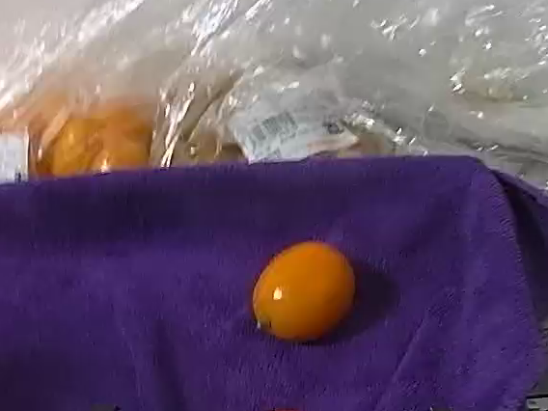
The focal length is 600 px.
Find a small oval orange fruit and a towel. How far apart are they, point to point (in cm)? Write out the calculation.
Small oval orange fruit: at (305, 290), depth ≈ 19.4 cm
Towel: at (68, 363), depth ≈ 21.9 cm
Difference in the image plane ≈ 9.4 cm
Depth difference = 21.9 - 19.4 = 2.5 cm
Distance = √(difference in the image plane² + depth difference²) = √(9.4² + 2.5²) = 9.7 cm
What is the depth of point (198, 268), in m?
0.244
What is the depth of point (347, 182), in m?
0.228
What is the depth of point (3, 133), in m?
0.336
